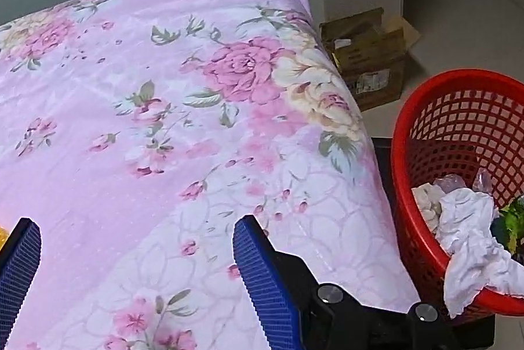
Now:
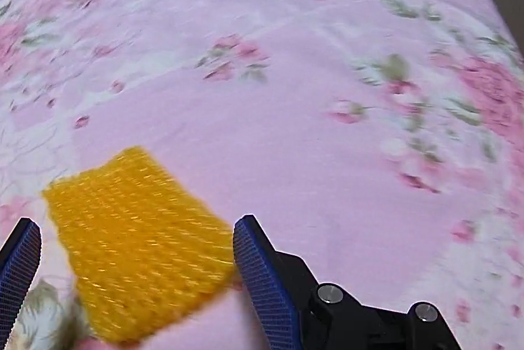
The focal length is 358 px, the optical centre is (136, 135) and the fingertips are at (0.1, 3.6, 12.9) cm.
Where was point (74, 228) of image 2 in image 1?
out of view
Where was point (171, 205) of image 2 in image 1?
out of view
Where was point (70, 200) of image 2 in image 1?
out of view
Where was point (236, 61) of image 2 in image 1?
[37, 137]
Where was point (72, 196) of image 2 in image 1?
out of view
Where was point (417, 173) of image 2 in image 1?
[148, 165]
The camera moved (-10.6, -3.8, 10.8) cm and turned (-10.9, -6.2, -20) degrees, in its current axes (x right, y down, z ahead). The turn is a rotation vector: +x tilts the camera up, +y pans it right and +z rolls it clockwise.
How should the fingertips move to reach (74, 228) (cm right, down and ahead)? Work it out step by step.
Match in image 1: out of view, so can't triangulate
Depth by eye ≈ 14.6 cm
Right of the camera = (x − centre x) × depth / focal length = (74 − 136) × 14.6 / 358 = -2.5 cm
Down from the camera = (y − centre y) × depth / focal length = (228 − 135) × 14.6 / 358 = 3.8 cm
From the fingertips = (right, down, depth) − fingertips = (-2.5, 3.8, 14.6) − (0.1, 3.6, 12.9) = (-2.6, 0.2, 1.7) cm
Is that point where the fingertips would close? no
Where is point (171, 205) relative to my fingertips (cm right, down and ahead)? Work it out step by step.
Match in image 1: out of view, so can't triangulate
Depth by eye ≈ 14.4 cm
Right of the camera = (x − centre x) × depth / focal length = (171 − 136) × 14.4 / 358 = 1.4 cm
Down from the camera = (y − centre y) × depth / focal length = (205 − 135) × 14.4 / 358 = 2.8 cm
From the fingertips = (right, down, depth) − fingertips = (1.4, 2.8, 14.4) − (0.1, 3.6, 12.9) = (1.3, -0.8, 1.5) cm
Is that point where the fingertips would close? no
